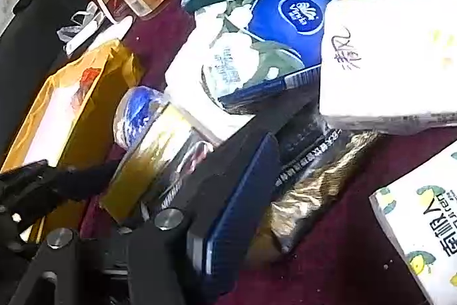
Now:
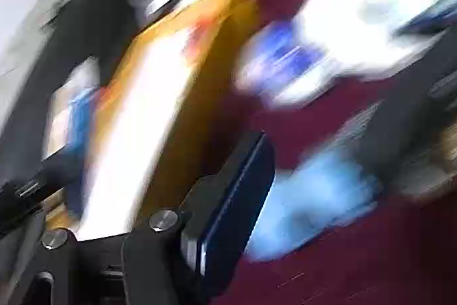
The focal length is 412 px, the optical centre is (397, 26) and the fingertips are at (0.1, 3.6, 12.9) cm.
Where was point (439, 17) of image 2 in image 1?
[271, 89]
